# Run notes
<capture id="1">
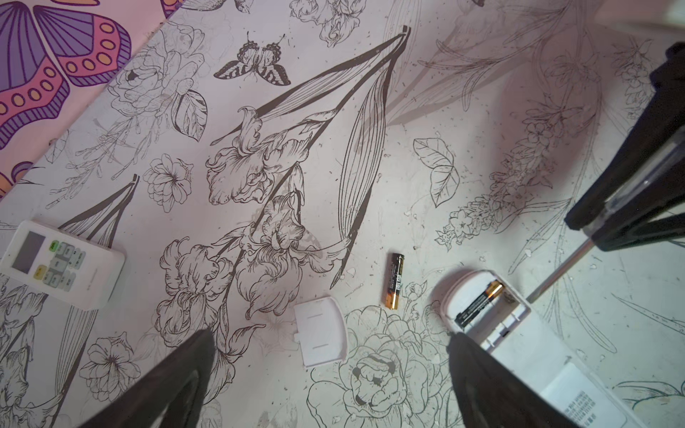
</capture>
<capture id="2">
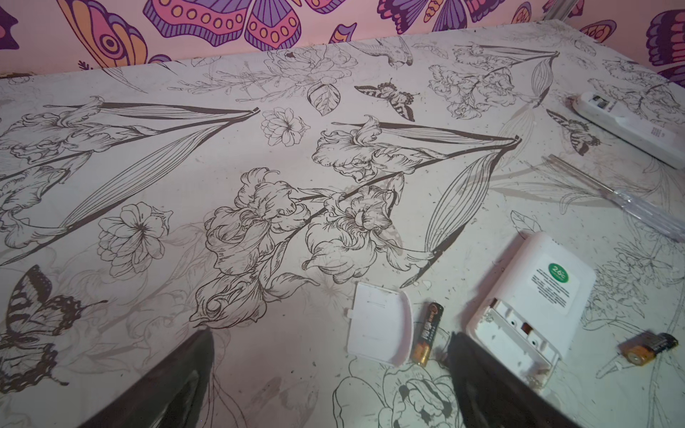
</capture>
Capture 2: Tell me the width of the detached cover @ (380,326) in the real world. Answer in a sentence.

To grasp the detached cover @ (380,326), the gripper must open about 5.0cm.

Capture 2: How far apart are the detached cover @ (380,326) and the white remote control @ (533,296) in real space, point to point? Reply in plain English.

Straight-line distance, the detached cover @ (380,326) to the white remote control @ (533,296): 12.2cm.

